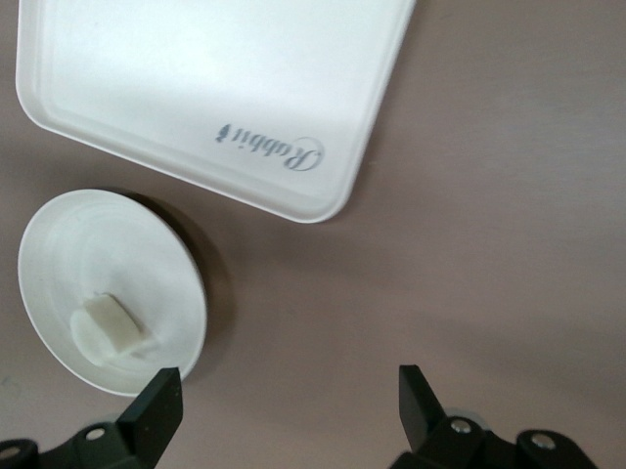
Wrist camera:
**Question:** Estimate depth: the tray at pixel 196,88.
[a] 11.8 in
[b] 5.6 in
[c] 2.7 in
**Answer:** a

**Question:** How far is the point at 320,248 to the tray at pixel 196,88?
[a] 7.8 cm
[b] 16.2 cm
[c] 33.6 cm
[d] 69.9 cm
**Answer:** b

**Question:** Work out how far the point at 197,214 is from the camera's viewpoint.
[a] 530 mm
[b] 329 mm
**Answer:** b

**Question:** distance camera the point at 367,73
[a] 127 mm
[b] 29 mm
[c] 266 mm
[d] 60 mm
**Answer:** c

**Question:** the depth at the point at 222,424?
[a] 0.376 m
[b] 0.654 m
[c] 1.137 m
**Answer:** a

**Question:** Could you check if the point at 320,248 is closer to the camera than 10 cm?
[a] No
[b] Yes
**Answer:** a

